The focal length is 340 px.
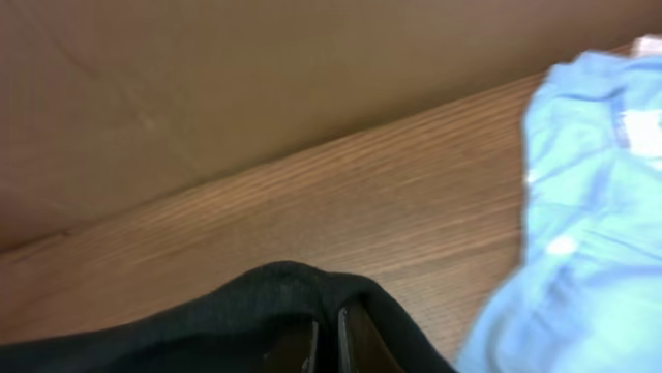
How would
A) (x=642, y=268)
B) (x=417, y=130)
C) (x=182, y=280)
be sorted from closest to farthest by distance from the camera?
(x=642, y=268)
(x=182, y=280)
(x=417, y=130)

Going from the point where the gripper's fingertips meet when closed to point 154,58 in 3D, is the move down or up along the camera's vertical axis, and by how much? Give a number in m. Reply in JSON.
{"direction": "up", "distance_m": 0.130}

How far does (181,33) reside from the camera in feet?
0.79

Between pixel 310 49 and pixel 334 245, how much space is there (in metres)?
0.17

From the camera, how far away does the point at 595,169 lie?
27.1 cm

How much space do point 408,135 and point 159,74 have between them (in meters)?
0.24

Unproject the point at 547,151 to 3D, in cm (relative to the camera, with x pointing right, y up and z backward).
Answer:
(19.6, 3.0, -29.7)

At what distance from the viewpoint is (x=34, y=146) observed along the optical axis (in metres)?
0.29

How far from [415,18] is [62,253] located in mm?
453

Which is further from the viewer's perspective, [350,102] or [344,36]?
[350,102]

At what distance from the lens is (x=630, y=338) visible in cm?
20.6

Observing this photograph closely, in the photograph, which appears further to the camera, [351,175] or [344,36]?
[351,175]

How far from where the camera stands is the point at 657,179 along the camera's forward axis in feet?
0.82

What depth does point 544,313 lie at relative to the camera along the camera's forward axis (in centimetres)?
23.0

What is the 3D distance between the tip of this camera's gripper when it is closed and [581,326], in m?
0.21

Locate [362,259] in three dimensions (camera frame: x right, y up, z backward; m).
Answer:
(0.031, -0.066, -0.299)

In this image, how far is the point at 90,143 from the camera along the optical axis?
0.981 feet

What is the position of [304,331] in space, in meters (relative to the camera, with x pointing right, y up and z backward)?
(-0.005, -0.030, -0.069)

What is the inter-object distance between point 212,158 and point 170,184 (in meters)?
0.06

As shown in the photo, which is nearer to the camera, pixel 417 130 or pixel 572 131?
pixel 572 131

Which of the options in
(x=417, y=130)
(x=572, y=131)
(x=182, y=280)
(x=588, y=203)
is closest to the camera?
(x=588, y=203)

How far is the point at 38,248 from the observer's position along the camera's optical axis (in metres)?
0.40

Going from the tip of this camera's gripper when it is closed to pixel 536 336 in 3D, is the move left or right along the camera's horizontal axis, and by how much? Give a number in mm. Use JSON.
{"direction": "right", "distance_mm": 141}

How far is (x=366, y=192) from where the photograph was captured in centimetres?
33.6

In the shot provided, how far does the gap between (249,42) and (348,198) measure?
0.17 m

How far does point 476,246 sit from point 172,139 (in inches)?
11.61

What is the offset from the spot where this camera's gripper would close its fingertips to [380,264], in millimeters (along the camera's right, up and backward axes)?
(46, -34, -198)
